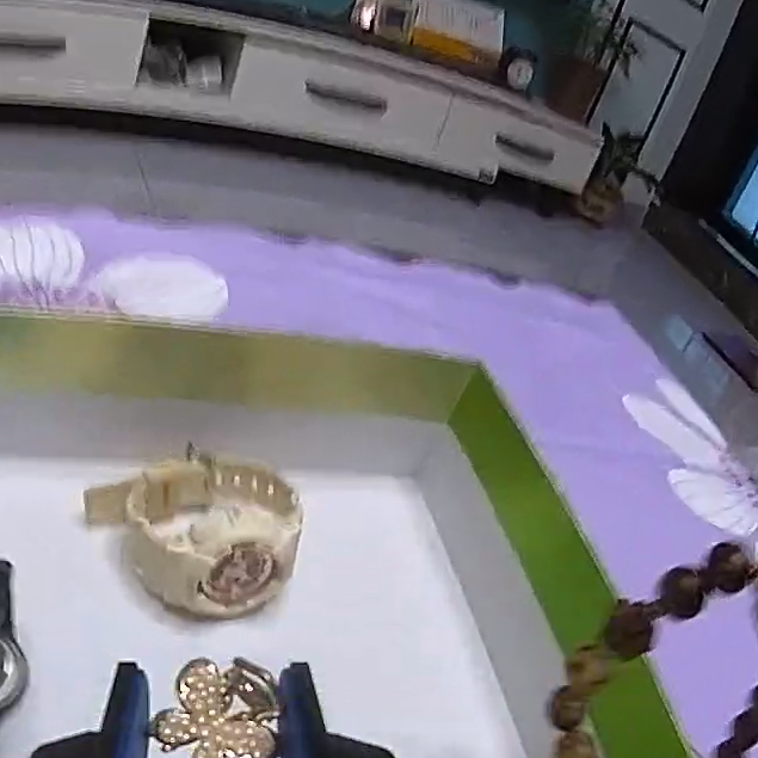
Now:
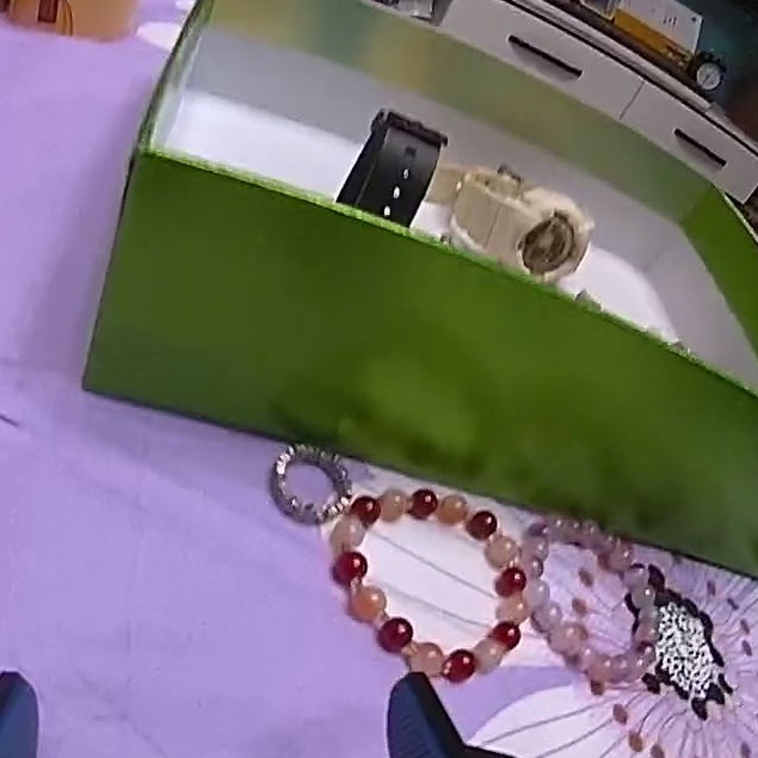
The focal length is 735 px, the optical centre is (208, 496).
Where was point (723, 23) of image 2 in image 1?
[528, 11]
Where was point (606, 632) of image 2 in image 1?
out of view
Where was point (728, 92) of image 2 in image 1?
[544, 82]
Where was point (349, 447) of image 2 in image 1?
out of view
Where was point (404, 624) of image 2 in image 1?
out of view
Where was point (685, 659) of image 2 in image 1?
out of view
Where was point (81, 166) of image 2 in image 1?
out of view
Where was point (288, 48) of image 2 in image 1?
out of view
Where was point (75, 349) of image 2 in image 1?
out of view
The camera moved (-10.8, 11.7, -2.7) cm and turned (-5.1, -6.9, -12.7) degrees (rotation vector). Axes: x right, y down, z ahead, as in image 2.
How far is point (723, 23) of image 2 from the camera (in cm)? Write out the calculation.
Same point in image 1: (528, 11)
Lens distortion: too large to triangulate
Depth ≈ 151.5 cm
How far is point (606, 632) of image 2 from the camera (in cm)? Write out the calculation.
Same point in image 1: out of view, so can't triangulate
Depth ≈ 19.8 cm
